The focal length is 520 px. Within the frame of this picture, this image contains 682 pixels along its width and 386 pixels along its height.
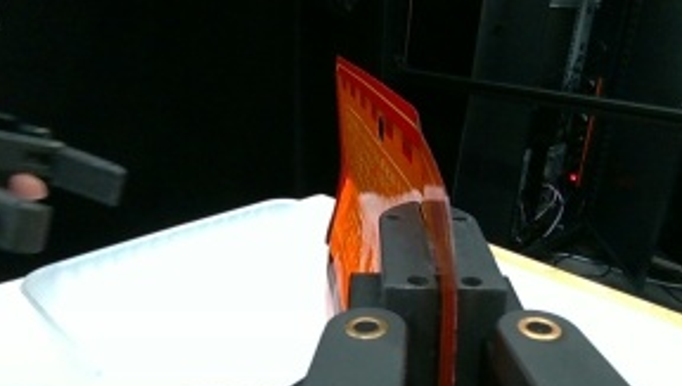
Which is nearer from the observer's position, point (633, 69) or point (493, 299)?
point (493, 299)

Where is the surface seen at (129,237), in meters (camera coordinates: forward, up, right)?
(1.292, -0.112, -0.515)

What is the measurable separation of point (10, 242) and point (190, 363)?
0.205m

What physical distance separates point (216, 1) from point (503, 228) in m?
1.128

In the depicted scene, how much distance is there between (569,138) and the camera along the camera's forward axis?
1.975 m

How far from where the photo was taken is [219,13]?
1332 mm

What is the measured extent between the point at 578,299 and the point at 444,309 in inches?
18.49

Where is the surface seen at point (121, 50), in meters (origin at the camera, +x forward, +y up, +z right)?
(1.186, 0.310, -0.478)

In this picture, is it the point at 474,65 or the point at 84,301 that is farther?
the point at 474,65

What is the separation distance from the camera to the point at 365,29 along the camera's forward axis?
5.433 ft

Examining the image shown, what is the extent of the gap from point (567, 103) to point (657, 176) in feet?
1.956

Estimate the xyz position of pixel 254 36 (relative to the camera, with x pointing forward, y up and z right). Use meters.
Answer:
(1.420, 0.414, -0.227)

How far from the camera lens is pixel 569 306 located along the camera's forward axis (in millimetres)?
473

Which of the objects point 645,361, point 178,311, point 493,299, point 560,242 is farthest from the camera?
point 560,242

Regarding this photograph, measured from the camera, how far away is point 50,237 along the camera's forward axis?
1.163 metres

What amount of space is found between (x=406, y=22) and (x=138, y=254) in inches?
48.02

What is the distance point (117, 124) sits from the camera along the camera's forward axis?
1.212 metres

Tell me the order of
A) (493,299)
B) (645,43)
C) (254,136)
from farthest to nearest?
(645,43), (254,136), (493,299)

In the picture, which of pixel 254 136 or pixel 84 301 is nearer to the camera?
pixel 84 301

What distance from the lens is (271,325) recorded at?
0.453 meters

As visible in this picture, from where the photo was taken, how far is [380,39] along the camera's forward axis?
1.637 m

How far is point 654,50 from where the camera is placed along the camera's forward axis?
1617mm

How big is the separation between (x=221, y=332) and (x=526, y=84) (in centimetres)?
148.2
